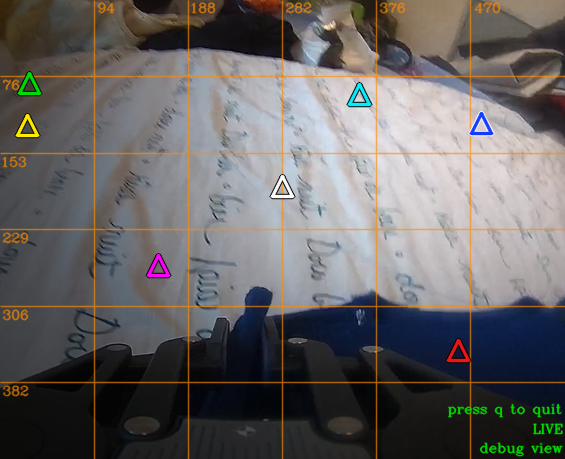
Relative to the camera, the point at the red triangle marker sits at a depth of 17.4 centimetres.
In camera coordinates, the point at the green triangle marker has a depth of 30.8 centimetres.
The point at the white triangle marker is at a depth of 27.2 centimetres.
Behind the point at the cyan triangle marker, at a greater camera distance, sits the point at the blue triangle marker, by 9.6 centimetres.
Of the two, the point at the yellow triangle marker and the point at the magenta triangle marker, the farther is the point at the yellow triangle marker.
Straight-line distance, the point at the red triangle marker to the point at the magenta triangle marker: 18.2 centimetres.
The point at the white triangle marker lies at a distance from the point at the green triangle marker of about 33.2 centimetres.
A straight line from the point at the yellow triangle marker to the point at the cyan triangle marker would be 44.4 centimetres long.
